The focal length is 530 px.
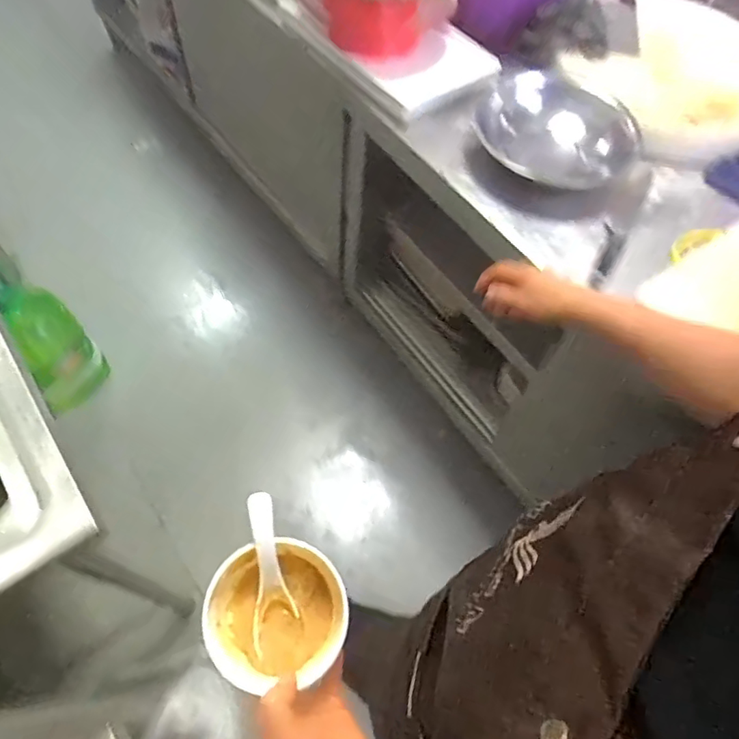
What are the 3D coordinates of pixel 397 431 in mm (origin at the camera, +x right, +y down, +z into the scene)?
(80, 178, 1535)

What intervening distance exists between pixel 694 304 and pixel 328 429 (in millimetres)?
1062

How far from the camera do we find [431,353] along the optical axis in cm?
141.6

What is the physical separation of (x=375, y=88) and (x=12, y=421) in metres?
0.821

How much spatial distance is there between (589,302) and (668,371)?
10.0 centimetres

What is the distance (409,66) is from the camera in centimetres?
116.5

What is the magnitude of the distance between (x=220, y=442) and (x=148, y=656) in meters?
0.613

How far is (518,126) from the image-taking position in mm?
980

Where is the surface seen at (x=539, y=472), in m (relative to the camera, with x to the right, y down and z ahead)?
(0.399, 0.242, 1.254)

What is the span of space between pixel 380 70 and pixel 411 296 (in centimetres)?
54.7

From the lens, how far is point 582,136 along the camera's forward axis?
3.230ft

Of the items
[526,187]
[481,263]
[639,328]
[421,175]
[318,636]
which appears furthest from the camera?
[481,263]

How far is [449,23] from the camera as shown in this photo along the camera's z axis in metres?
1.107

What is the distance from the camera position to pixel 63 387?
4.688ft

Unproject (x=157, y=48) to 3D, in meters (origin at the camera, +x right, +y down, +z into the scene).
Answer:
(-0.807, -1.221, 2.031)

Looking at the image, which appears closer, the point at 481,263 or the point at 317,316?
the point at 481,263

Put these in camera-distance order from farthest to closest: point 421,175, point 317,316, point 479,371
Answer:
point 317,316 > point 479,371 > point 421,175

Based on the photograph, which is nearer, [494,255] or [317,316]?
[494,255]

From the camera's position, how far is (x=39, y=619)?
1.067 meters

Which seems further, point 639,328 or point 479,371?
point 479,371

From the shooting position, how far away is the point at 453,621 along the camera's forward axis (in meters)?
0.402

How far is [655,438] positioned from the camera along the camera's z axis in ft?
3.617

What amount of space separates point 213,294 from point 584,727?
164.5 cm
